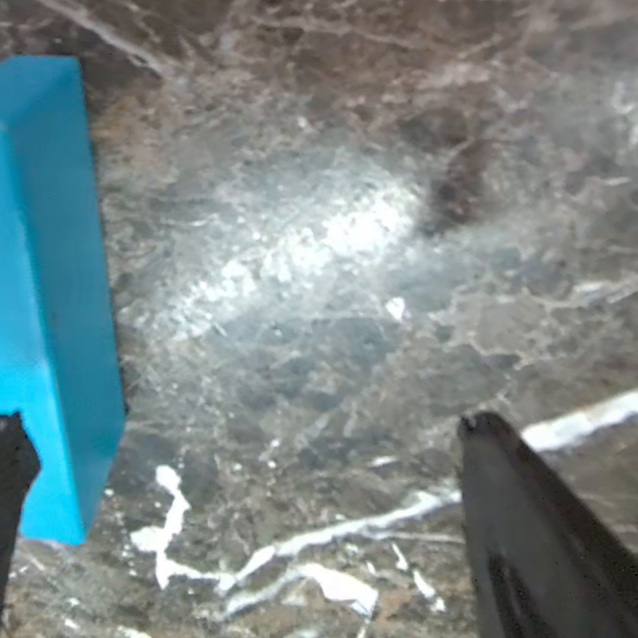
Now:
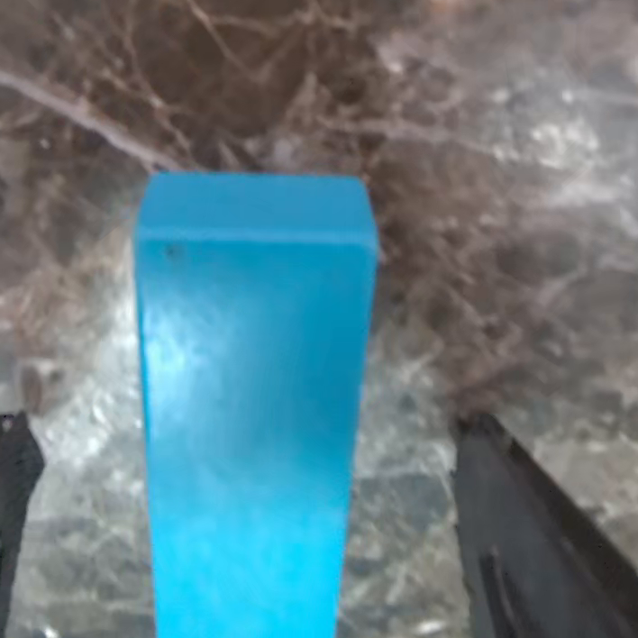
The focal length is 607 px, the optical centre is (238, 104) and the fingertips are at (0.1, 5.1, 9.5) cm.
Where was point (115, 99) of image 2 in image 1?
[105, 6]
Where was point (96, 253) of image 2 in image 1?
[99, 127]
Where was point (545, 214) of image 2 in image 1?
[434, 92]
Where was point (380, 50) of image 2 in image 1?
out of view
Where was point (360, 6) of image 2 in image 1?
out of view
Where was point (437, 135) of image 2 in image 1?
[342, 28]
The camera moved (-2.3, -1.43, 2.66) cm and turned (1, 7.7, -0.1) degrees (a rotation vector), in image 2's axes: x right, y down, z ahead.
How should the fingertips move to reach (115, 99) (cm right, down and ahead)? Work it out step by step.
Match in image 1: (105, 6)
Lens distortion: small
With the camera's turn undone = (105, 6) rotated by (-1, -7.7, 0.1) degrees = (17, 13)
Shift in x = 17 - 115 = -98 px
Pixels from centre = 17 - 238 = -221 px
Depth = (focal length · move right - pixels from centre · move ahead) / shift = (607 · (-2.3) - (-221) · 2.66) / (-98) = (-1396.1 - (-587.86)) / (-98) = -808.24 / (-98) = 8.2 cm
Right of the camera = (x - centre x) · depth / focal length = (115 - 238) · 8.2 / 607 = -1.7 cm
Down from the camera = (y - centre y) · depth / focal length = (99 - 104) · 8.2 / 607 = -0.1 cm
From the fingertips = (right, down, depth) - fingertips = (-1.7, -0.1, 8.2) - (0.1, 5.1, 9.5) = (-1.8, -5.2, -1.3) cm
Between the fingers? no
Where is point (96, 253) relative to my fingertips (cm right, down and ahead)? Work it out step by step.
Match in image 1: (99, 127)
Lens distortion: small
With the camera's turn undone = (99, 127) rotated by (-1, -7.7, 0.1) degrees = (10, 138)
Shift in y = 138 - 253 = -115 px
Pixels from centre = 138 - 104 = 34 px
Depth = (focal length · move down - pixels from centre · move ahead) / shift = (607 · (-1.43) - 34 · 2.66) / (-115) = (-868.01 - 90.44) / (-115) = -958.45 / (-115) = 8.3 cm
Right of the camera ≈ -1.9 cm
Down from the camera ≈ 1.9 cm
From the fingertips = (right, down, depth) - fingertips = (-1.9, 1.9, 8.3) - (0.1, 5.1, 9.5) = (-2.0, -3.2, -1.2) cm
Between the fingers? no
